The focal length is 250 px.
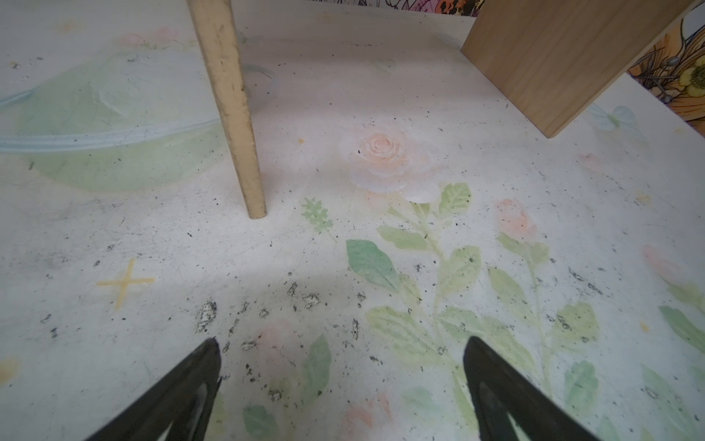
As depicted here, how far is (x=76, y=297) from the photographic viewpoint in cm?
15.9

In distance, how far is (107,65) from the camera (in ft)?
0.879

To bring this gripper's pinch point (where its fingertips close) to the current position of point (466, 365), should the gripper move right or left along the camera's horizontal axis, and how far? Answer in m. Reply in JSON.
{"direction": "right", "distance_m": 0.049}

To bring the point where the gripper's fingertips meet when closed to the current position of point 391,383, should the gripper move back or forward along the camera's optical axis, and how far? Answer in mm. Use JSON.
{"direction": "forward", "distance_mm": 69}

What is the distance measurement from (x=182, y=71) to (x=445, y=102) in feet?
1.071

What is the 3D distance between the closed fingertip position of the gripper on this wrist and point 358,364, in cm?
8.5

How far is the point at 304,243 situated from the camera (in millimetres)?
202

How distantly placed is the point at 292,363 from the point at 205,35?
0.169 meters

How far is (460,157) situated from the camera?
0.936 ft

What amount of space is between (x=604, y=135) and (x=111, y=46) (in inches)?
25.82

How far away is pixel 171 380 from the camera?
0.072 m

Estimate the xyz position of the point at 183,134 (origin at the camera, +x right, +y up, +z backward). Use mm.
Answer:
(-153, 70, -237)

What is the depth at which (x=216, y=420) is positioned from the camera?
5.55 inches

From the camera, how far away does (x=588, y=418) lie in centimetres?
17.2

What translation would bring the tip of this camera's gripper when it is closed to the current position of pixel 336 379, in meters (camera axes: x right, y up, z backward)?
(-0.004, -0.050, -0.065)

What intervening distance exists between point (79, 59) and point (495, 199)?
0.467 meters

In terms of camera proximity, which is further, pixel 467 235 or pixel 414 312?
pixel 467 235

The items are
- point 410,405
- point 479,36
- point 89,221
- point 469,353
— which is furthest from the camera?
point 479,36

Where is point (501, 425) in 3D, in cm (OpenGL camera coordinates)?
(5.1, -6.4, -7.9)

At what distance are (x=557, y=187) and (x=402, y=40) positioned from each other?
30.3 centimetres

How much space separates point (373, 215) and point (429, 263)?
61 millimetres

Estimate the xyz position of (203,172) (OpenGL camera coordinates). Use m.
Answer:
(-0.125, 0.033, -0.220)

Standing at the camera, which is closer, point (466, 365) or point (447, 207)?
point (466, 365)

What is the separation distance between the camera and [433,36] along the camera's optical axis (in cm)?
42.9

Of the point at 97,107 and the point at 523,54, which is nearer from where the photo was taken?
the point at 97,107

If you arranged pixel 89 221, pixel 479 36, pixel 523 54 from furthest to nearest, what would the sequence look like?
pixel 479 36 → pixel 523 54 → pixel 89 221

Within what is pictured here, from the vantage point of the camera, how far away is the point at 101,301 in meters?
0.160
